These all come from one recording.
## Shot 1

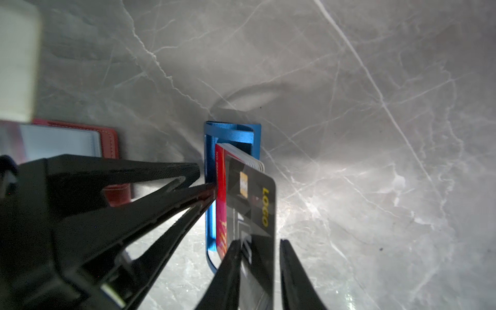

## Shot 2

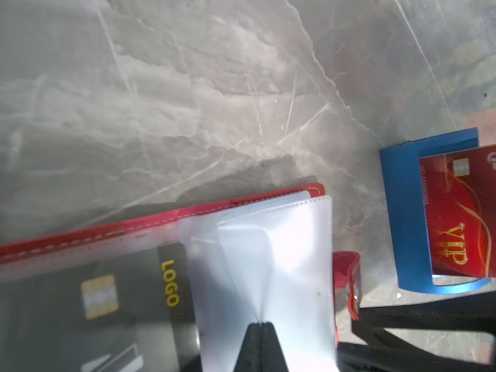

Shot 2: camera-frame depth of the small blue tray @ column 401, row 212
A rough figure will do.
~17 cm.

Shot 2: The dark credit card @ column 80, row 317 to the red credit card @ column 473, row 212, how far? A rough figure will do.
~22 cm.

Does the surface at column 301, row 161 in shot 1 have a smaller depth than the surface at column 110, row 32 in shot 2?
No.

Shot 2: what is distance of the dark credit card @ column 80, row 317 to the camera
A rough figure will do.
~7 cm.

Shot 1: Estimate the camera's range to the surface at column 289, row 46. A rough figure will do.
~12 cm.

